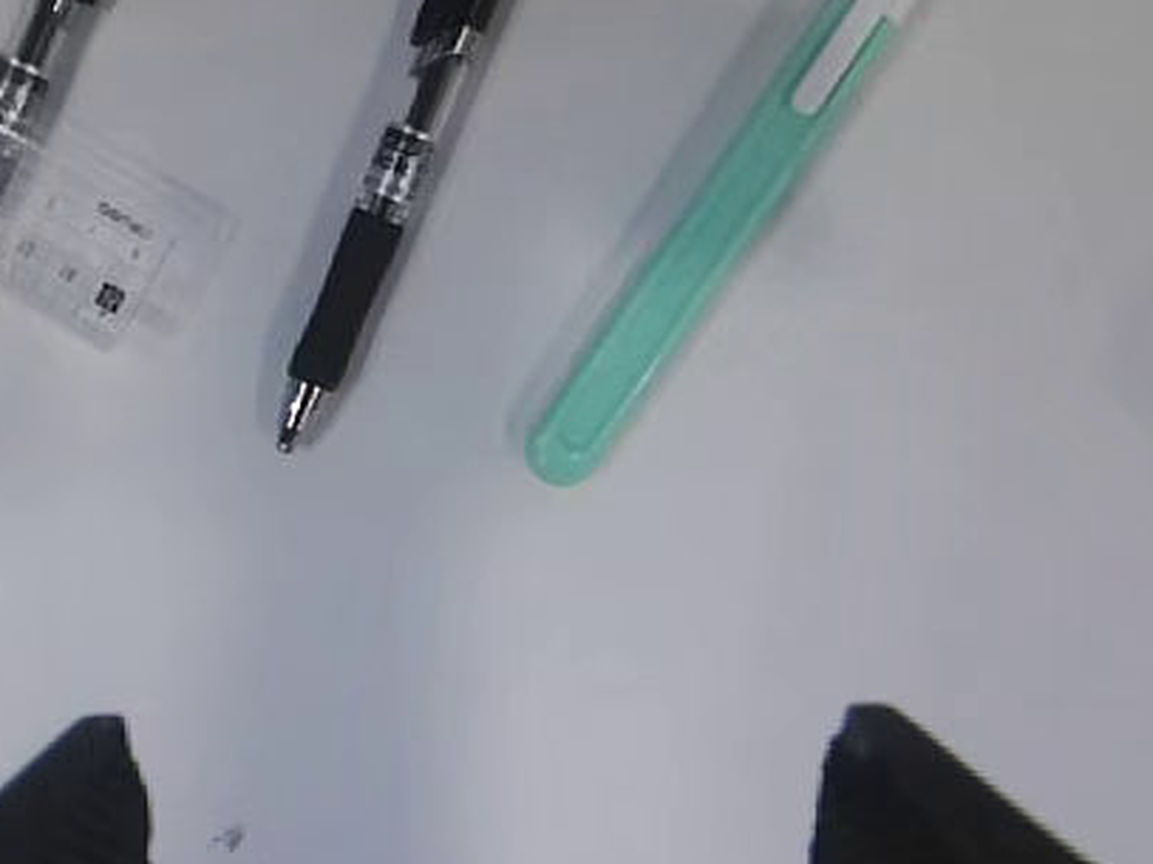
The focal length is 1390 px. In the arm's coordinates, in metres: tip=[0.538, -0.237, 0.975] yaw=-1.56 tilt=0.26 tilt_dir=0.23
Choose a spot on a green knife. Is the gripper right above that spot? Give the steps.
Green knife: at (720, 219)
Where the gripper would land: (502, 428)
Error right in the picture ≈ 0.044 m
Error up in the picture ≈ 0.045 m
Picture right, in the arm's axes = (cos(yaw), sin(yaw)) = (cos(-1.56), sin(-1.56)) = (0.011, -1.000)
Picture up, in the arm's axes = (-sin(yaw), cos(yaw)) = (1.000, 0.011)
Move = error right × picture right + error up × picture up = 0.044 × (0.011, -1.000) + 0.045 × (1.000, 0.011) = (0.045, -0.044) m
Goal = tip + move = (0.538, -0.237) + (0.045, -0.044) = (0.583, -0.281) m
Length of the move = √(0.045² + (-0.044)²) = 0.063 m
Lined up (within 0.02 m)? 0.063 ≥ 0.02, so no
